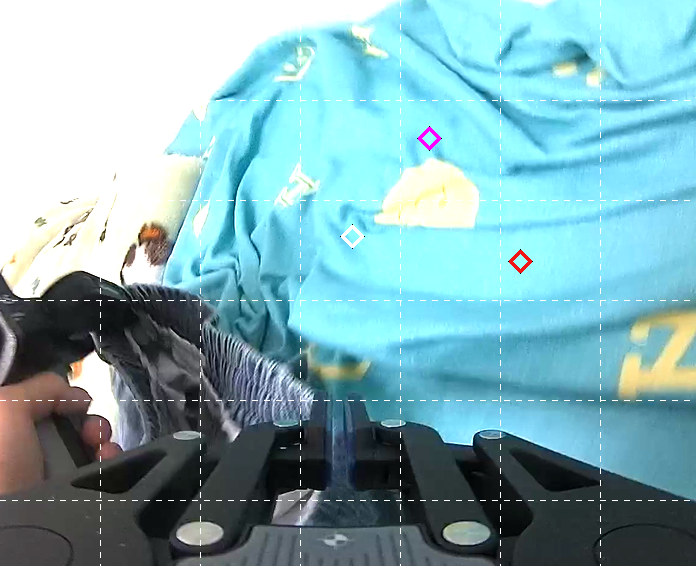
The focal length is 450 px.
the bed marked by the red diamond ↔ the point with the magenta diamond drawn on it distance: 10.0 centimeters
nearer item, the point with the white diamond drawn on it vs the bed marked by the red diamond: the bed marked by the red diamond
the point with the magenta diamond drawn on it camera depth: 24.6 centimeters
